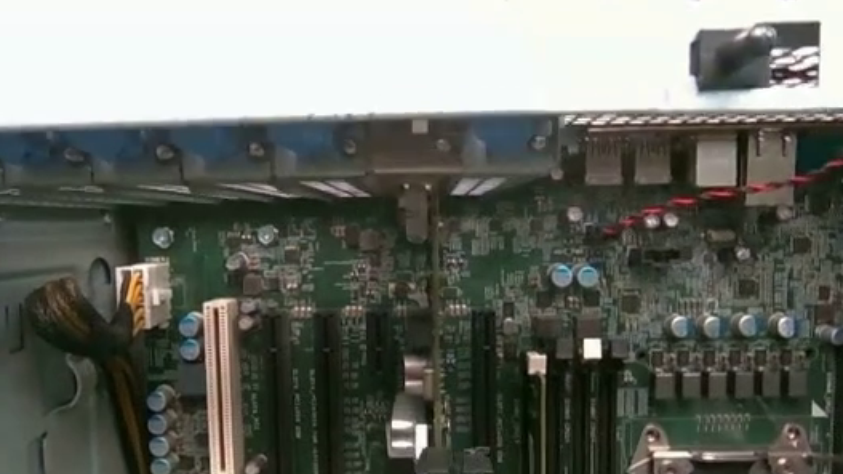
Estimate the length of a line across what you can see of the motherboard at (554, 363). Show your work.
True span ≈ 27.5 cm
Edges: (147, 372), (837, 357)
Apparent span = √((837 − 147)² + (372 − 357)²) = 690 px
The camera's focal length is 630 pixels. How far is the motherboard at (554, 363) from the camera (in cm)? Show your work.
Distance = focal length × true span / apparent span = 630 × 27.5 / 690 = 25.1 cm
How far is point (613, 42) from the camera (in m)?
0.09
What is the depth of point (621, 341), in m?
0.23
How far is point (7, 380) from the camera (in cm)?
18.2
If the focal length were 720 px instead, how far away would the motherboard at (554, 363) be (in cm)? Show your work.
Distance = focal length × true span / apparent span = 720 × 27.5 / 690 = 28.7 cm
